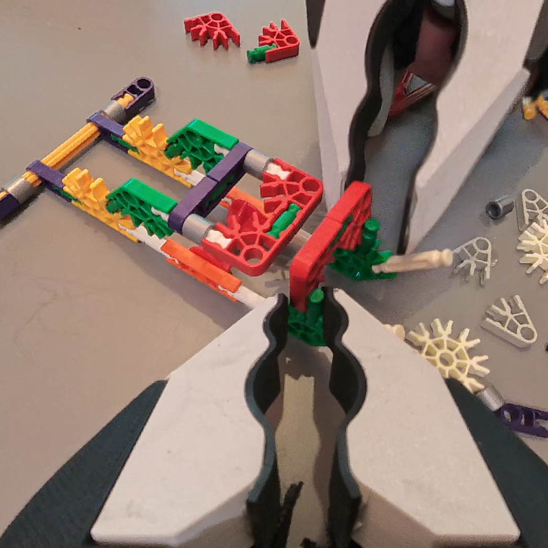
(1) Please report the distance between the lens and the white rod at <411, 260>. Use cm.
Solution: Approx. 16.0 centimetres
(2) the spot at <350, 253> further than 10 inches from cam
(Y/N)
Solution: N
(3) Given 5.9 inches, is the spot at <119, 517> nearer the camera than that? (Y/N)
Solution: Y
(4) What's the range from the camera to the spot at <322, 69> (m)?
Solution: Approx. 0.158 metres
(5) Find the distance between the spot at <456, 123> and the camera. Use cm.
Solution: Approx. 13.7 centimetres
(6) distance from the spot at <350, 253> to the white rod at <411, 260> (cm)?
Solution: Approx. 2.4 centimetres
